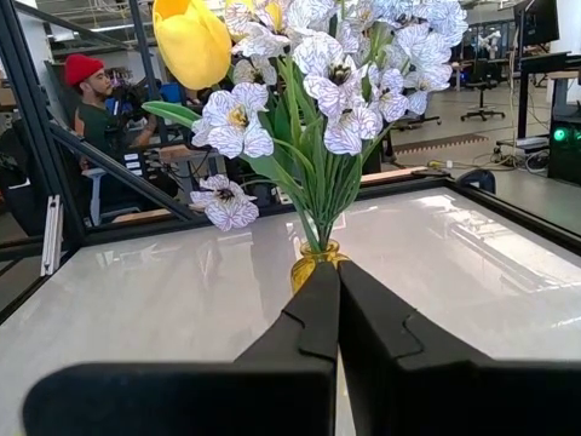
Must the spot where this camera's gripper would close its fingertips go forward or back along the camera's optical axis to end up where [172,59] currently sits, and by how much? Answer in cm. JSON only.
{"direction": "forward", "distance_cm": 7.7}

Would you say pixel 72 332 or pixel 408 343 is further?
pixel 72 332

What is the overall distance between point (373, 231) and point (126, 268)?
42.0 cm

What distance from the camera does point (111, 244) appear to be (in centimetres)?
79.0

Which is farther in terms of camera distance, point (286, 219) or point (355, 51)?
point (286, 219)

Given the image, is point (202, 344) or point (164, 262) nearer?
point (202, 344)

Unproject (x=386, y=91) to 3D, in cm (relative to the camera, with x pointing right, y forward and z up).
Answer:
(5.6, 22.8, 7.4)

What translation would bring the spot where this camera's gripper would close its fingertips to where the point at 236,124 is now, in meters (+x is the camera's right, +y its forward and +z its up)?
(-0.038, 0.083, 0.064)

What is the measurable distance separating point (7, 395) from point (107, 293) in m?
0.197

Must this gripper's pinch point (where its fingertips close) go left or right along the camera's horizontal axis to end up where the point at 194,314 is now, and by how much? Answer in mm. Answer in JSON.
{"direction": "left", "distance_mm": 133}

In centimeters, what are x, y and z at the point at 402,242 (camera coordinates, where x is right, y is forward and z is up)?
(17.2, 60.1, -3.8)

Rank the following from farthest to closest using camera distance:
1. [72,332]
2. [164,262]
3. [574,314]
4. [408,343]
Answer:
[164,262]
[72,332]
[574,314]
[408,343]

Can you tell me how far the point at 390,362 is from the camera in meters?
0.064

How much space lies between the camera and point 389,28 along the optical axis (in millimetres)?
227

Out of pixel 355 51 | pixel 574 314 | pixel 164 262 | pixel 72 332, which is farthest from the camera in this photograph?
pixel 164 262

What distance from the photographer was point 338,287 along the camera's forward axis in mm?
88

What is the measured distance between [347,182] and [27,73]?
714 mm

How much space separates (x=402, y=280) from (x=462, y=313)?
0.093 metres

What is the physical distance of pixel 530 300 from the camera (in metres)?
0.422

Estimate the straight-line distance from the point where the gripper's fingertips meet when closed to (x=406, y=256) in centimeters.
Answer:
47.5

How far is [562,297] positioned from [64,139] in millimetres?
816

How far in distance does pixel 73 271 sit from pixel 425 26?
0.674 m

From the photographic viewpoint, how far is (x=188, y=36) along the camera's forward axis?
175 mm

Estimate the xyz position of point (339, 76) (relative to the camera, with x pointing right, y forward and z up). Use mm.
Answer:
(25, 198, 72)

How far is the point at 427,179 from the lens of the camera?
32.78 inches

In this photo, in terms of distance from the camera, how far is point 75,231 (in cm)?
78.2

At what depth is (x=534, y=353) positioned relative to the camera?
0.352 metres
